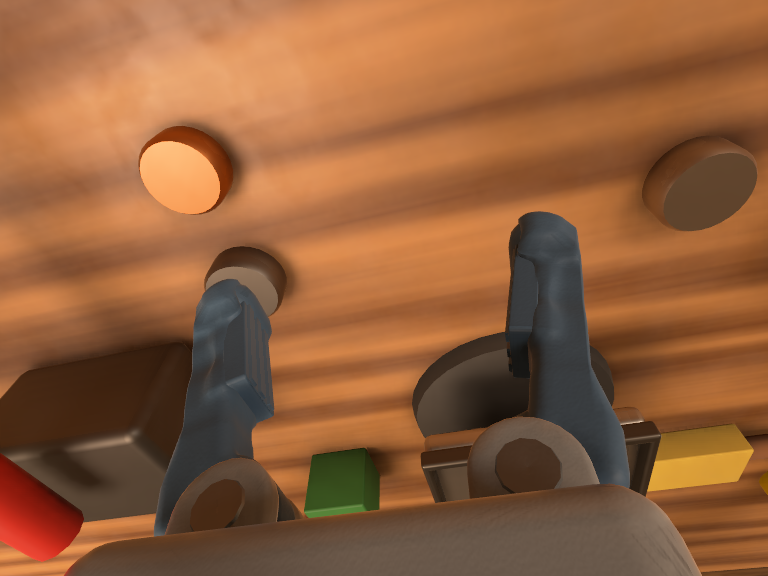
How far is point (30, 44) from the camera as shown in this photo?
0.175 metres

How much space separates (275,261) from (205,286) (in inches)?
1.59

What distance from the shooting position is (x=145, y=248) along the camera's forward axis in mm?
237

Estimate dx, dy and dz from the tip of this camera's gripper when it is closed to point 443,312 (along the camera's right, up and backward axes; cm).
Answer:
(3.9, -1.9, -14.4)

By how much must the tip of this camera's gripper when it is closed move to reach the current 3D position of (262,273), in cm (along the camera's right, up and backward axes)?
(-6.5, 0.4, -10.5)

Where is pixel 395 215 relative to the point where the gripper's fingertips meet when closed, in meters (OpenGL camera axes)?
(0.007, 0.035, -0.101)

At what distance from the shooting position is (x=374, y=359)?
0.965ft

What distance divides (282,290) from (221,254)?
3.9cm

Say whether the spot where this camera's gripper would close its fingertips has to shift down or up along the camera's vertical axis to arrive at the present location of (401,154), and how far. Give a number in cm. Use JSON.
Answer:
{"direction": "up", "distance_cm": 6.2}

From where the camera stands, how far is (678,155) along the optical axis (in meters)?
0.196

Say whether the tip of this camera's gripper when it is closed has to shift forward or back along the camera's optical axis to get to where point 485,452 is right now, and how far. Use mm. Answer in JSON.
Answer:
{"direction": "back", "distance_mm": 58}

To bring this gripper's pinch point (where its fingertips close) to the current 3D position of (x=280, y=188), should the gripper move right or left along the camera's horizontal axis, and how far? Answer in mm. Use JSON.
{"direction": "left", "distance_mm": 52}

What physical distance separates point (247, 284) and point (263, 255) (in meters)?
0.019

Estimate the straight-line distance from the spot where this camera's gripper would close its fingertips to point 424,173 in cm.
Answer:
10.4

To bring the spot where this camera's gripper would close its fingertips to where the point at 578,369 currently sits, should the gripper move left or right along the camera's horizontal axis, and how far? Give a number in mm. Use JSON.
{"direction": "right", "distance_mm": 35}

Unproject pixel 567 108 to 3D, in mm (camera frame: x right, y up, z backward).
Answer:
(83, 82, -190)

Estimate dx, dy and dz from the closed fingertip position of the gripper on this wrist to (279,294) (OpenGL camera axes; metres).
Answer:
(-0.058, -0.007, -0.114)

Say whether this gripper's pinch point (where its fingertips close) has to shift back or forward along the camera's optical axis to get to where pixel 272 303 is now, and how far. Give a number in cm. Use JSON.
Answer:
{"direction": "forward", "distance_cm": 11.7}

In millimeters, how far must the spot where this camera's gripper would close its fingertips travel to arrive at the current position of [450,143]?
106

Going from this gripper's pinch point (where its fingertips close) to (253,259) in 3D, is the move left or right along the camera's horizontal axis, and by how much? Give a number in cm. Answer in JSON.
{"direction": "left", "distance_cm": 7.0}
